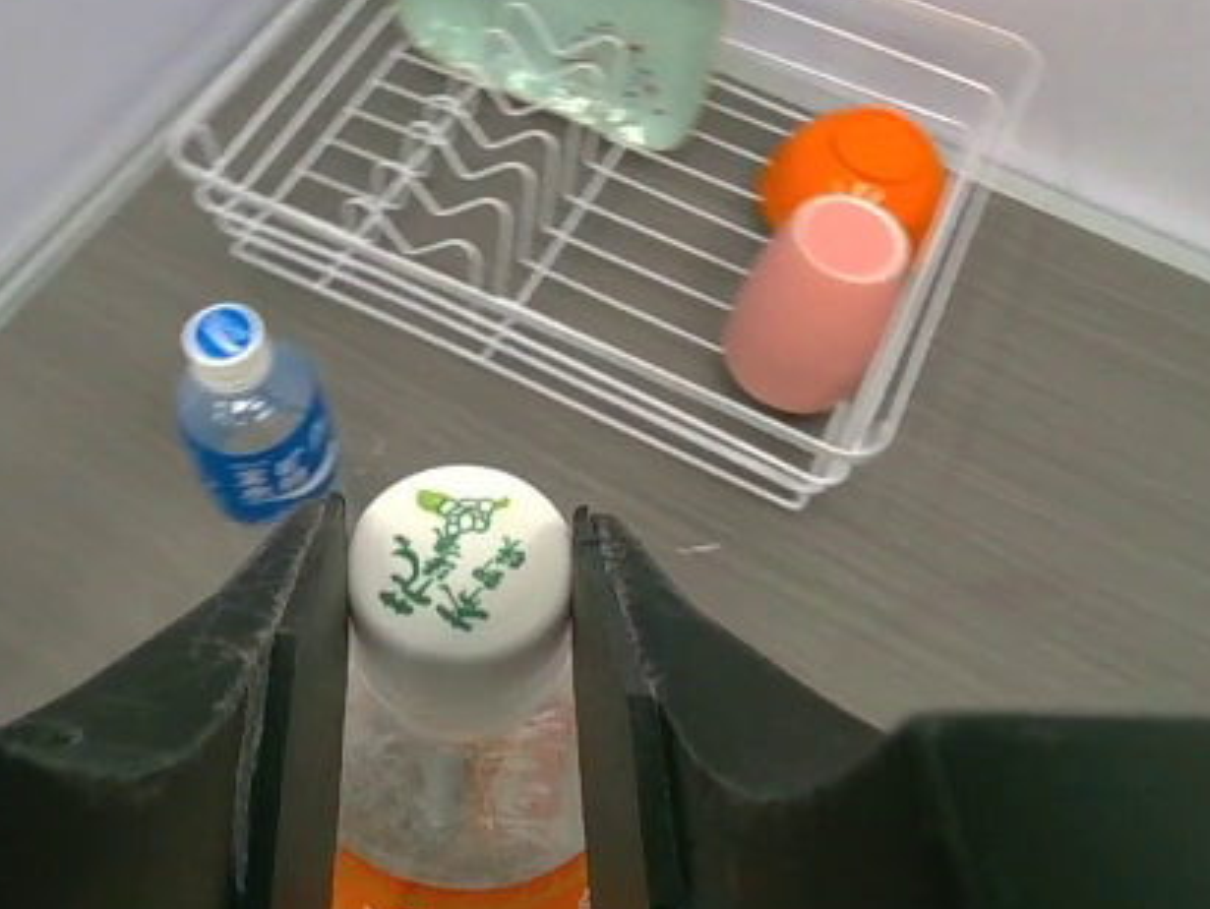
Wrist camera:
1. If a horizontal line sweeps up the photo from its bottom edge, which would it touch first, the pink cup near [821, 293] or the orange cup near [875, 154]? Return JSON.
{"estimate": "the pink cup"}
2. Is the sign of range_to(the orange cup near [875, 154]) minus range_to(the white cap near [461, 550]) negative or positive? Return JSON.
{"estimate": "positive"}
3. If the two objects switched spots, which would shift left in the camera's view, the blue-label bottle near [252, 402] or the orange cup near [875, 154]? Return JSON.
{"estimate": "the orange cup"}
4. For a person standing opposite the camera and facing it, which side of the white cap near [461, 550] is the blue-label bottle near [252, 402] on from their point of view, right or left? Return JSON.
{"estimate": "right"}
5. Is it false that the pink cup near [821, 293] sits right of the photo's centre? Return JSON.
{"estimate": "no"}
